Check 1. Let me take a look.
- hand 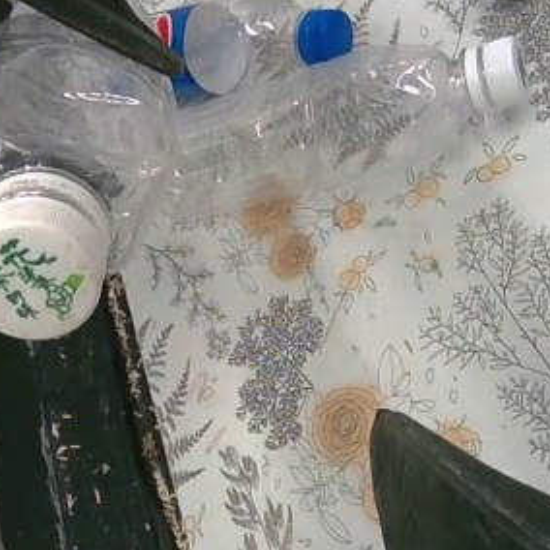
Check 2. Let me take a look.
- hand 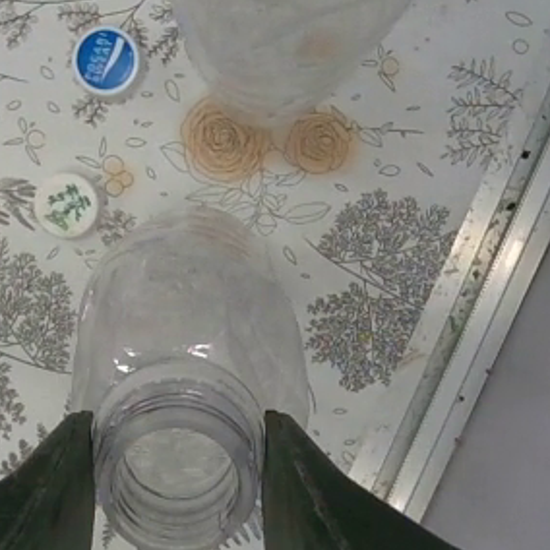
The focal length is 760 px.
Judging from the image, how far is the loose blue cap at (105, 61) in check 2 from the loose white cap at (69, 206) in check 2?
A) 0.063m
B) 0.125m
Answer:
A
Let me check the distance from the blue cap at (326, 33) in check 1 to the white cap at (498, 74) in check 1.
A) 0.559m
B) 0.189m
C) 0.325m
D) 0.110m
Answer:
D
